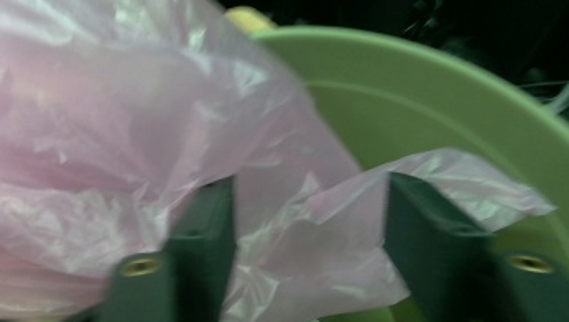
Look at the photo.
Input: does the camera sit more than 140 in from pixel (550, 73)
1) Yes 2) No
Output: 2) No
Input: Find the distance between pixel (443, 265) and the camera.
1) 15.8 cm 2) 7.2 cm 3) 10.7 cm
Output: 2) 7.2 cm
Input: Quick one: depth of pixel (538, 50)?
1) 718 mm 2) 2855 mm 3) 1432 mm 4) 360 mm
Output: 3) 1432 mm
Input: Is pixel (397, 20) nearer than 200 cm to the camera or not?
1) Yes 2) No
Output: 1) Yes
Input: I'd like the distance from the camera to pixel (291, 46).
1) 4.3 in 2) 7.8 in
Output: 2) 7.8 in
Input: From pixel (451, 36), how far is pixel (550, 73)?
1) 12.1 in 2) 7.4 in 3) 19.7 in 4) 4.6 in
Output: 3) 19.7 in
